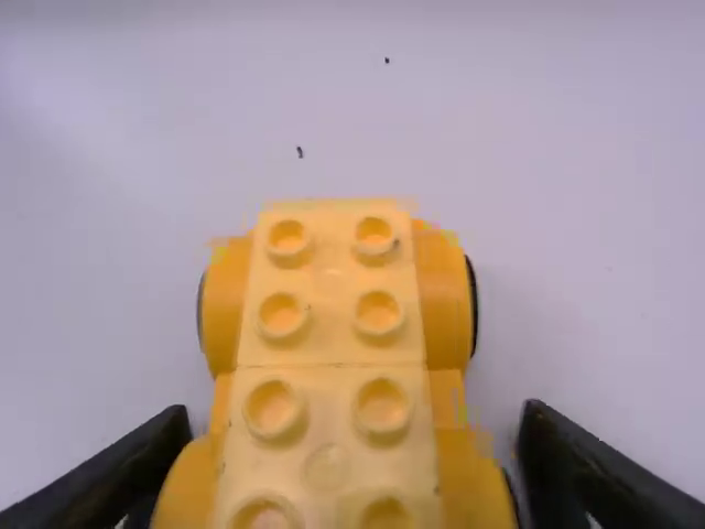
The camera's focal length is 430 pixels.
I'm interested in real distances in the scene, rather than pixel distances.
The vector from the point at (43, 249) to the point at (664, 186) has a length of 20.3 centimetres.
The camera sees the point at (307, 283) at a depth of 7.7 centimetres.
The range from the camera to the point at (534, 30) is 19.9 centimetres.
